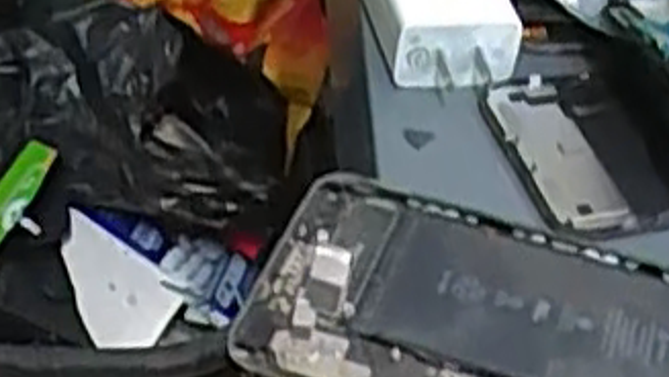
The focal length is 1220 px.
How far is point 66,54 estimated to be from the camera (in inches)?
34.13

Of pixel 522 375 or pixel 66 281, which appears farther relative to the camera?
pixel 66 281

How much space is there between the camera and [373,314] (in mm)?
310

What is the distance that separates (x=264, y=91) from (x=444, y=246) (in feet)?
1.725

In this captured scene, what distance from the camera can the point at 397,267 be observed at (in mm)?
323

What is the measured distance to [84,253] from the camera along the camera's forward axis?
83.3 cm

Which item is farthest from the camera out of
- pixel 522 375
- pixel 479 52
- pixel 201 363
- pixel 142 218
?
pixel 142 218

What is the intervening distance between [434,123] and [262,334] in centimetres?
10.3

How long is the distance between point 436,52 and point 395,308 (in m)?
0.098

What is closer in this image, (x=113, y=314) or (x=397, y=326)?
(x=397, y=326)

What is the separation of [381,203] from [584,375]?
78 millimetres

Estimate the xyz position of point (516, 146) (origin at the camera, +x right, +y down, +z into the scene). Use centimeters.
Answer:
(5.5, -1.3, 36.3)

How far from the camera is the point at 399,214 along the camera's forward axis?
0.338 meters

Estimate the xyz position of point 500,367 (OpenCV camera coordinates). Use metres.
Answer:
(0.041, 0.044, 0.299)

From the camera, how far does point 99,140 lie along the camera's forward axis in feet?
2.853

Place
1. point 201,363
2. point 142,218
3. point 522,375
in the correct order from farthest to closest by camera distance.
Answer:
1. point 142,218
2. point 201,363
3. point 522,375

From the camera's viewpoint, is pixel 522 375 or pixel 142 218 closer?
pixel 522 375

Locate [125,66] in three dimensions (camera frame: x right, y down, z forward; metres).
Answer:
(-0.144, -0.084, 0.859)

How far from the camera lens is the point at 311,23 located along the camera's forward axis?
899 mm

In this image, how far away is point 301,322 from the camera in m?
0.305

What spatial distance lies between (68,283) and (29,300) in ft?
0.086

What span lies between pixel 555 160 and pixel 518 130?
0.016 metres

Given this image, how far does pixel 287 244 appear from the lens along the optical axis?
32.2 cm
